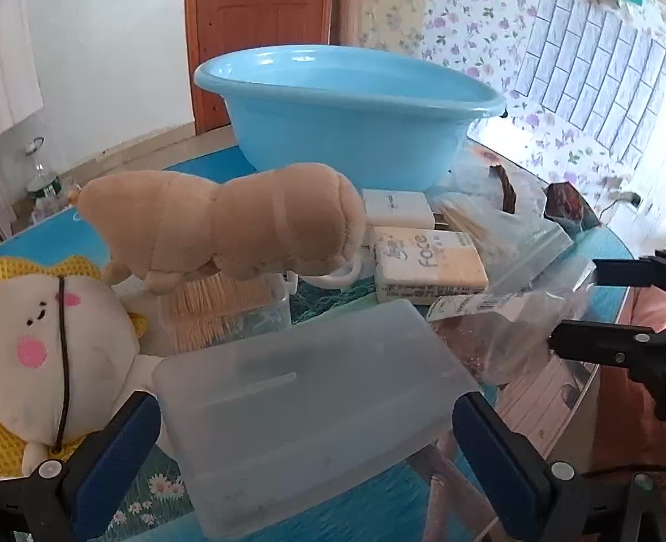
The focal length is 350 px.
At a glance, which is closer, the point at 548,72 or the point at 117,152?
the point at 548,72

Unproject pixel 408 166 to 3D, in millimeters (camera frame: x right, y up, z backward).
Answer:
(58, 80, -253)

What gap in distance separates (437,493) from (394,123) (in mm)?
213

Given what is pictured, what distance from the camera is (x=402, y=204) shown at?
24.7 centimetres

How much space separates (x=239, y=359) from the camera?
160mm

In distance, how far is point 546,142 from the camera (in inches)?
51.38

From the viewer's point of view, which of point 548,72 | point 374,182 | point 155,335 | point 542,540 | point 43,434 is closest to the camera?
point 542,540

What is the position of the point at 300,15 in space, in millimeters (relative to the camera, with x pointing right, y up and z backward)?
(-145, 1442, -1565)

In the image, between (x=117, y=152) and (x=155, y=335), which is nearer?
(x=155, y=335)

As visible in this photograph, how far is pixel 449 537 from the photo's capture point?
116 millimetres

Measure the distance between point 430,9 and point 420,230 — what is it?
177.4cm

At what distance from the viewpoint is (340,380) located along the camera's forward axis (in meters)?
0.161

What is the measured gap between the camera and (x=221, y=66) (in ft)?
0.938

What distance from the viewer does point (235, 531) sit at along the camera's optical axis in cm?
11.1

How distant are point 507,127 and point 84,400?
1.553m

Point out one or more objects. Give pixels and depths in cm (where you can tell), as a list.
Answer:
- tan segmented plush (224,221)
- frosted translucent lidded box (309,414): 14.7 cm

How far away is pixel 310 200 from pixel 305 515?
0.429 ft

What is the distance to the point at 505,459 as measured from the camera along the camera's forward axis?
7.1cm
